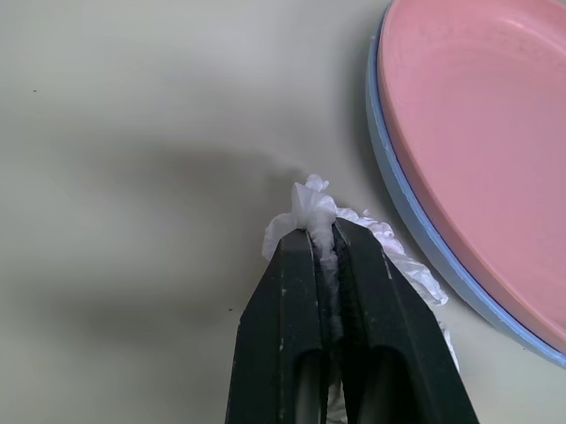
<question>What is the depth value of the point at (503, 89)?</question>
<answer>Close to 19.9 centimetres.</answer>
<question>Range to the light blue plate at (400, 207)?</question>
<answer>12.4 centimetres.</answer>
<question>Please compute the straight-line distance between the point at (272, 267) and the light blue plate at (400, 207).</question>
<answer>Roughly 6.7 centimetres in a straight line.</answer>
